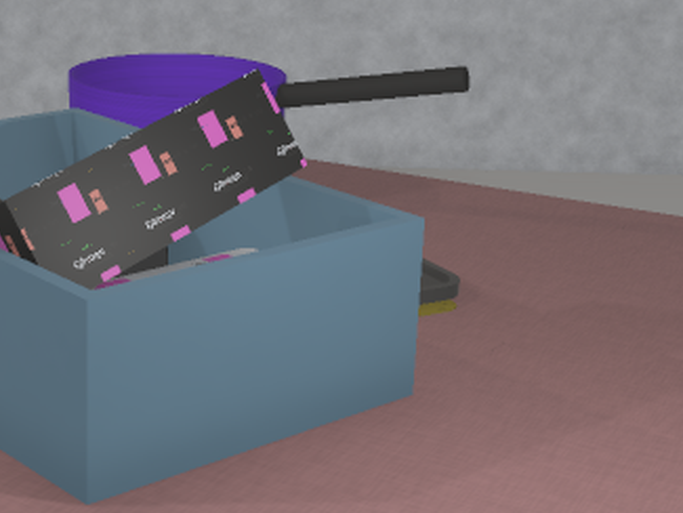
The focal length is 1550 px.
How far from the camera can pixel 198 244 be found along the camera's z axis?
1.141m

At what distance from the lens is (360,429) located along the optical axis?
968mm

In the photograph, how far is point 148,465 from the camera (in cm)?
87.3

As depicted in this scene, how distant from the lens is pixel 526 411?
1012mm

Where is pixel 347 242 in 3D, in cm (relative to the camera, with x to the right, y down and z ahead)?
(0.4, -0.8, 94.3)

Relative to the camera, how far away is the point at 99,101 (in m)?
1.340

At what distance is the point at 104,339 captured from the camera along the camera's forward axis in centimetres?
82.7

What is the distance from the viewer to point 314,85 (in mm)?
1371

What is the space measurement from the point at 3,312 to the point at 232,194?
16.4 cm

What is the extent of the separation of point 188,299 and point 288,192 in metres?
0.213

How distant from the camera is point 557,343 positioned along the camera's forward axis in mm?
1130

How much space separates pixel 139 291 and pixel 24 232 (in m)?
0.087

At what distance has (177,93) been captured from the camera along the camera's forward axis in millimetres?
1515

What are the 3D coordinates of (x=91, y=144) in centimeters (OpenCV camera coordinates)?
(-19.7, -8.9, 121.6)

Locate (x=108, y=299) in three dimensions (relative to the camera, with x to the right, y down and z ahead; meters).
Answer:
(-0.124, 0.023, 0.822)
